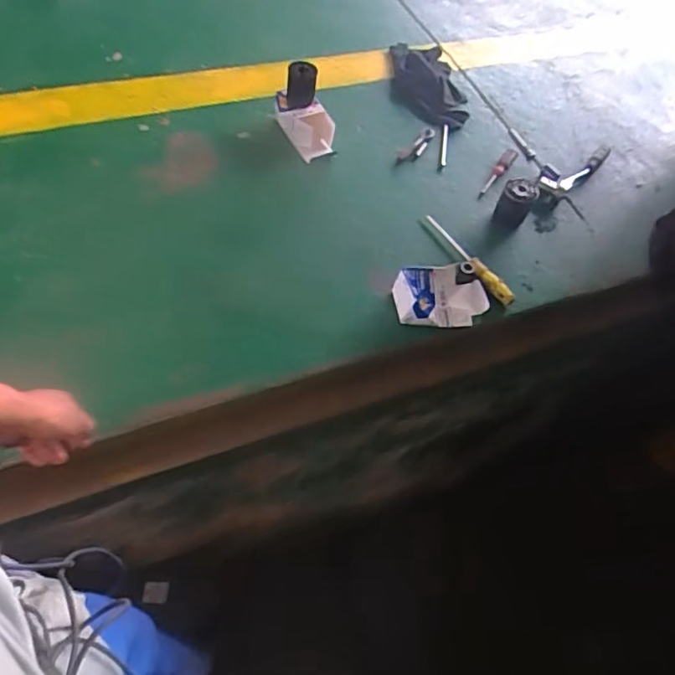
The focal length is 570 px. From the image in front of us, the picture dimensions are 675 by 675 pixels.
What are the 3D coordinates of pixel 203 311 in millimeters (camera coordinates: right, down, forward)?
(-244, -47, 1040)

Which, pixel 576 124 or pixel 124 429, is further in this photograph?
pixel 576 124

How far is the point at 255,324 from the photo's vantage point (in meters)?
1.023

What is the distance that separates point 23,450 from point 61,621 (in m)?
0.219

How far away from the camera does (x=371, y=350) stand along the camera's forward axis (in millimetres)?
1008

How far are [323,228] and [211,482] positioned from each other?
53.9 centimetres

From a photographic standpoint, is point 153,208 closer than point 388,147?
Yes

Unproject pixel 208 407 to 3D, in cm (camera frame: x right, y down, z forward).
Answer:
(-20.5, 11.2, 90.8)

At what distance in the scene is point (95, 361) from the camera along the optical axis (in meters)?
0.949

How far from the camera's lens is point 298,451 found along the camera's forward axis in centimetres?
108.6

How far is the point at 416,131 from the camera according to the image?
1.272 m

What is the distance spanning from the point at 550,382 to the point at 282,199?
73.4 centimetres

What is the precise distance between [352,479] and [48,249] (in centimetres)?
86.6

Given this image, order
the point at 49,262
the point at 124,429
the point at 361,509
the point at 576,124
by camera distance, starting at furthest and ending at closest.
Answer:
the point at 361,509 → the point at 576,124 → the point at 49,262 → the point at 124,429

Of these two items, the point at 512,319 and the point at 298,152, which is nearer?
the point at 512,319

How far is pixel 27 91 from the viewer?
118.6 centimetres

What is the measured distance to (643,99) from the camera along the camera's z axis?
1.428 m

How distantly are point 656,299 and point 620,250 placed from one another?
0.457 ft

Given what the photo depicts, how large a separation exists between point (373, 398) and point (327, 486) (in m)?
0.468

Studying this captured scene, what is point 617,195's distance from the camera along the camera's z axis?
126.1 centimetres

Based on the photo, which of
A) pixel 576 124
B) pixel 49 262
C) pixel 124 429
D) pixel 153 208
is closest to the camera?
pixel 124 429

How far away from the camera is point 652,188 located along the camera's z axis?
1280mm

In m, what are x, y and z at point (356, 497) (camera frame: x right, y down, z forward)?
(0.053, 0.448, 1.587)
